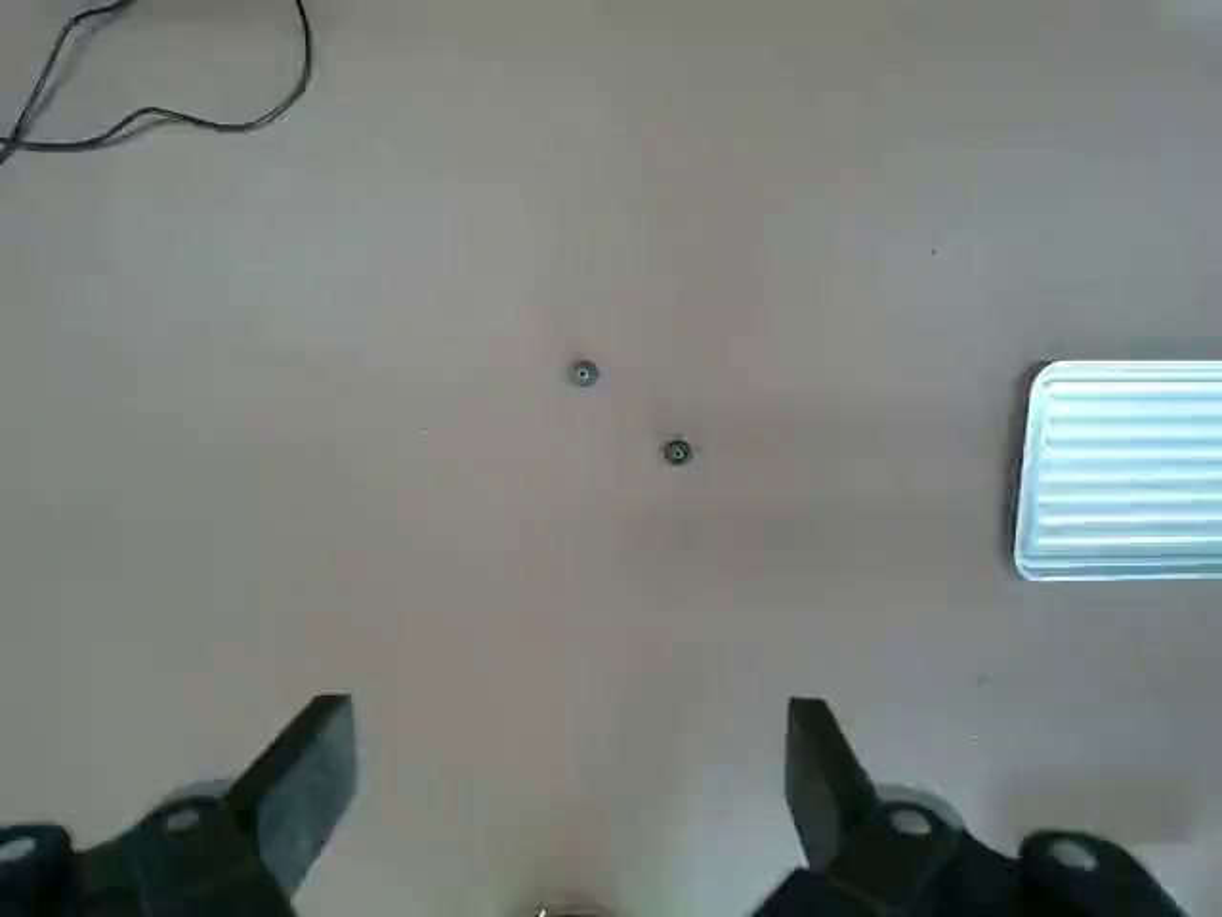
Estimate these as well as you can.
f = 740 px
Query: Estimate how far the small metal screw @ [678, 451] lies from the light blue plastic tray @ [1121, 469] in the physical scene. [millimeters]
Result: 402
